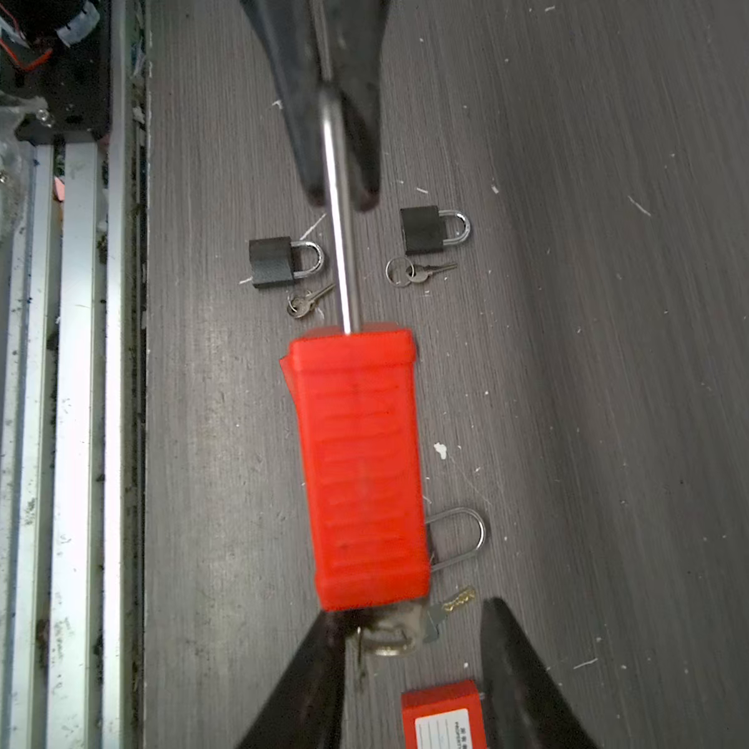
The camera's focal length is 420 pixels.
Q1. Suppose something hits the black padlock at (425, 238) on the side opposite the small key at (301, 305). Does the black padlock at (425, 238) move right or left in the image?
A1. left

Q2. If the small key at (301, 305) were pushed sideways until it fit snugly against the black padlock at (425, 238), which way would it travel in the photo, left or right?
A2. right

